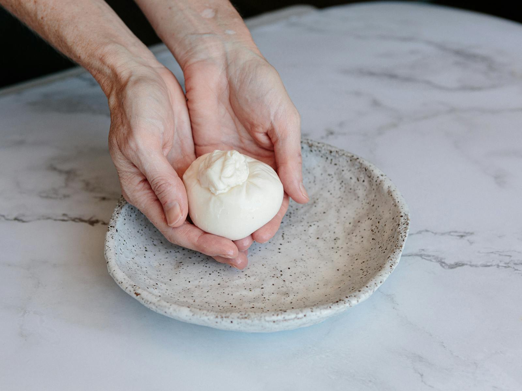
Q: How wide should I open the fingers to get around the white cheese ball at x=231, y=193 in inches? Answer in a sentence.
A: That'd be about 3.1 inches.
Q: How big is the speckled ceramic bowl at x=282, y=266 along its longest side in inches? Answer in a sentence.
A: My estimate is 8.9 inches.
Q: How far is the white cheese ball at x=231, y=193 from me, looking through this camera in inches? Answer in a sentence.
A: It's roughly 23.6 inches from the lens.
